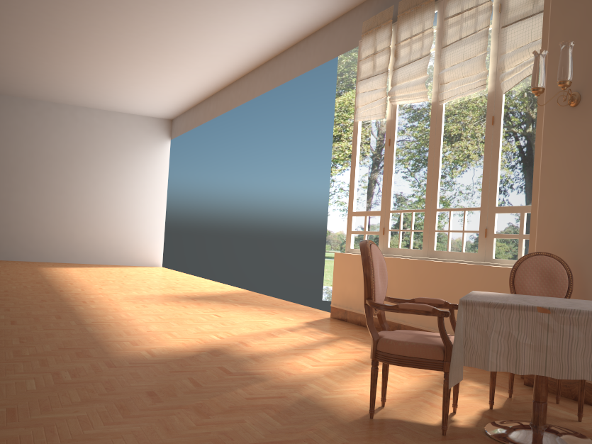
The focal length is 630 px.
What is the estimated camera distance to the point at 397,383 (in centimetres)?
413

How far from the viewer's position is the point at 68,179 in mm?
16145

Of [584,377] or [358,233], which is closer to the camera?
[584,377]

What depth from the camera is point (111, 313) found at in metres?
6.84

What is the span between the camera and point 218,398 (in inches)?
137

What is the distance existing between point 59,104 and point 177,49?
21.9 ft

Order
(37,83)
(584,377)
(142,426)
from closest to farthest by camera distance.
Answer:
(584,377)
(142,426)
(37,83)

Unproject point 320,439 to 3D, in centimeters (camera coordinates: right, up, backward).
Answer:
(11, -99, -284)

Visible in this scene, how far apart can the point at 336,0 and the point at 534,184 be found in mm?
4498

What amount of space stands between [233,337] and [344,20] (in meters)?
4.87

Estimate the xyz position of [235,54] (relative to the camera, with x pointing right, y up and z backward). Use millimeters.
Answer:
(-1014, 2828, -10736)

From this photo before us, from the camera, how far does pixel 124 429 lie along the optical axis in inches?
111

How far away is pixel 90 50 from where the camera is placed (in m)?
11.1

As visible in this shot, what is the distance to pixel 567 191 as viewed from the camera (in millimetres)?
4108

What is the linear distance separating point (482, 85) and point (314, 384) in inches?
126

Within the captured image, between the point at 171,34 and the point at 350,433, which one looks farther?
the point at 171,34

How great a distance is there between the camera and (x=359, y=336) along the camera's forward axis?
620cm

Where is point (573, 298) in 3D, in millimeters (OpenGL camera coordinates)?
(1794, -492, -3990)

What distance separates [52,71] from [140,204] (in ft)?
15.9

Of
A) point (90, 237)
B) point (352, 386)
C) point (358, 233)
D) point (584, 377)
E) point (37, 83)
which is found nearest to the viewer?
point (584, 377)

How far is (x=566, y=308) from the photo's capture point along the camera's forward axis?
269 cm

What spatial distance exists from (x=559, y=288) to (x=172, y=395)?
7.92 ft

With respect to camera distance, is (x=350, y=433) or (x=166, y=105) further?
(x=166, y=105)
